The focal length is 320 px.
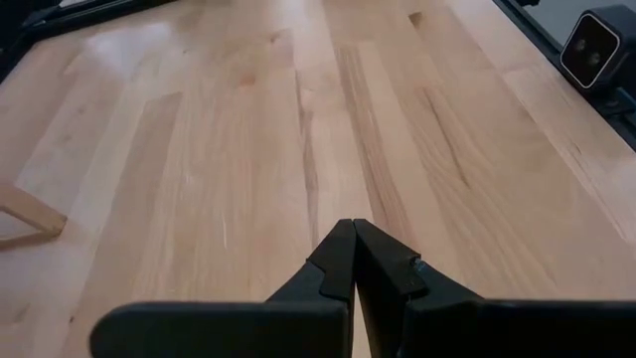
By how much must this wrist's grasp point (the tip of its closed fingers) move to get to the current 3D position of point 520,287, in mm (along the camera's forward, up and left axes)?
(77, -43, -107)

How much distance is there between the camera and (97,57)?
49.8cm

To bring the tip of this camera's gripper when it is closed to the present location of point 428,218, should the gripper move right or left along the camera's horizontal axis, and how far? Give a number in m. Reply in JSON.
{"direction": "right", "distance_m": 0.066}

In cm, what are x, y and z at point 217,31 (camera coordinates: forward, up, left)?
(46.2, 21.8, 14.9)

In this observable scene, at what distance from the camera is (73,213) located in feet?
1.003

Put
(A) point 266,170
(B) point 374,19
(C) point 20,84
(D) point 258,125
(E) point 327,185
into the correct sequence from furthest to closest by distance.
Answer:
(C) point 20,84, (B) point 374,19, (D) point 258,125, (A) point 266,170, (E) point 327,185

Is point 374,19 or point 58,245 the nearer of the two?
point 58,245

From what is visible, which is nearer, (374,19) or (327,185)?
(327,185)

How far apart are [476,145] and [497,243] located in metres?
0.083

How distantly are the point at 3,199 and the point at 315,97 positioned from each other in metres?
0.276

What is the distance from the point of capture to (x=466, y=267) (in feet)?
0.656

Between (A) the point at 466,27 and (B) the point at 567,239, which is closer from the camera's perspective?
(B) the point at 567,239

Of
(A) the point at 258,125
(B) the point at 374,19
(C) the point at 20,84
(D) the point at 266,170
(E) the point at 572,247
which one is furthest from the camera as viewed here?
(C) the point at 20,84

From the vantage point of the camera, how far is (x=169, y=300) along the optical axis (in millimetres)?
232

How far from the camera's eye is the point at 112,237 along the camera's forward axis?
27.7 centimetres

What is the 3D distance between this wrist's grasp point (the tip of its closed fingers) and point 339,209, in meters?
0.134

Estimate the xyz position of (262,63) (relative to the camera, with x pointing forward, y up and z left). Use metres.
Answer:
(0.387, 0.144, 0.069)

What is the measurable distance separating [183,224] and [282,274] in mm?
103

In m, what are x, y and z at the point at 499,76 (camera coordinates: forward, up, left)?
(0.289, 0.096, -0.162)

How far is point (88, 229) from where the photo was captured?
0.289m

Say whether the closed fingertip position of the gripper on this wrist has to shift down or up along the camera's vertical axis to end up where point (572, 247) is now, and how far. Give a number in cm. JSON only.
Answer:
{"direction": "down", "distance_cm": 2.0}

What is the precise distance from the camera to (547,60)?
0.950 ft

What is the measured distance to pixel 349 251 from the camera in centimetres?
8.0

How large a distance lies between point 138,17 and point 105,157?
34.7 cm

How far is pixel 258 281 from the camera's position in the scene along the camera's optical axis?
0.224 meters

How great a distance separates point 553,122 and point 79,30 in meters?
0.743
